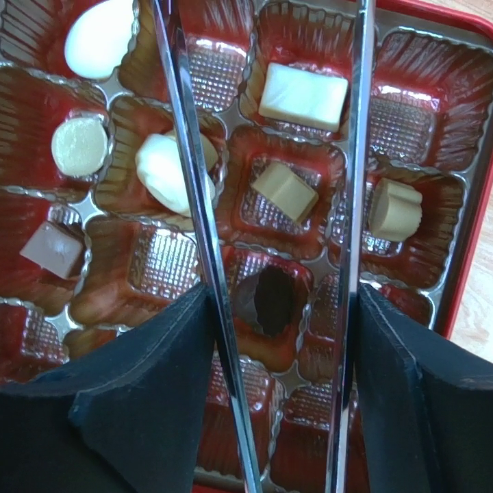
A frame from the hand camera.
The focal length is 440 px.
Could you estimate how far the brown square is from the camera in metres? No need to be exact.
around 0.17 m

Teleop here, how wide is the brown square so I can set the jaws in metres? No need to be exact.
around 0.02 m

In this picture, how far from the camera is the box in metres? No need to be exact.
around 0.15 m

